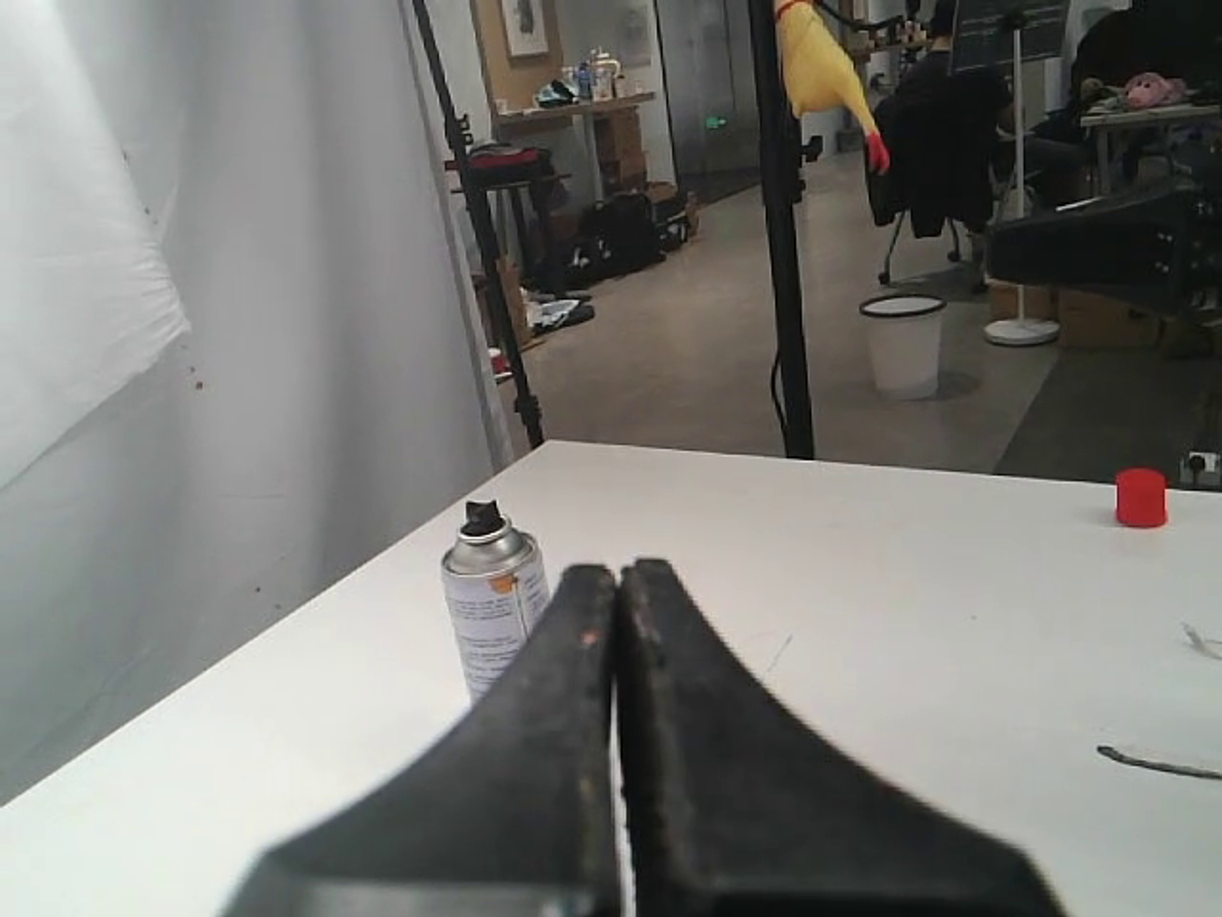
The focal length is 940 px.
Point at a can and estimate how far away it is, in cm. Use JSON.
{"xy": [493, 616], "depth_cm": 53.4}
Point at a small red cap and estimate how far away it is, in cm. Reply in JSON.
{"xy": [1140, 497], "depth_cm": 71.6}
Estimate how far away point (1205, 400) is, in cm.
277.8
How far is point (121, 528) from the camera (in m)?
0.987
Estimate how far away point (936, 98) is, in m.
3.674
